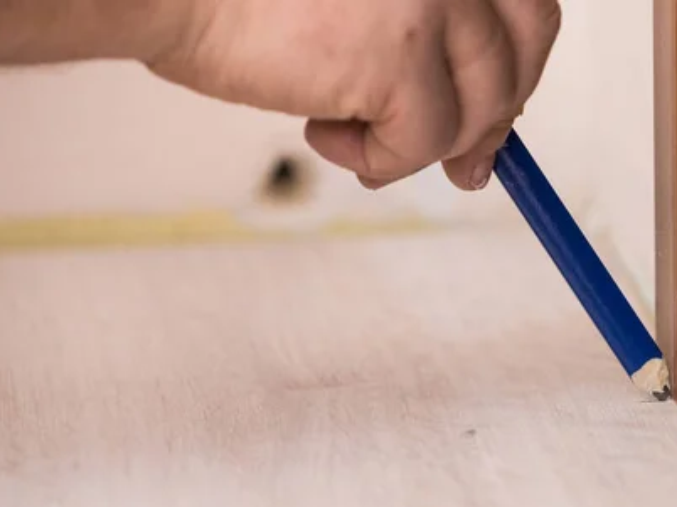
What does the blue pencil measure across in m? 0.012 m
